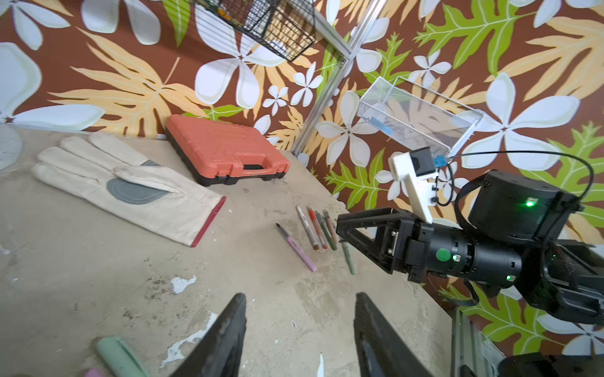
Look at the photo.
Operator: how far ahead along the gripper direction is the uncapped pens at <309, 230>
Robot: 0.341 meters
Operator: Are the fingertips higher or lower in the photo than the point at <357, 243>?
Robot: Lower
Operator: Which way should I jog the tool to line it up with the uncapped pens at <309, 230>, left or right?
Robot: Right
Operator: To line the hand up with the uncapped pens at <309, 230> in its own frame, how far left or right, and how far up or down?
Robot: 0.020 meters right; 0.226 meters down
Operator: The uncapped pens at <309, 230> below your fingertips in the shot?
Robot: No
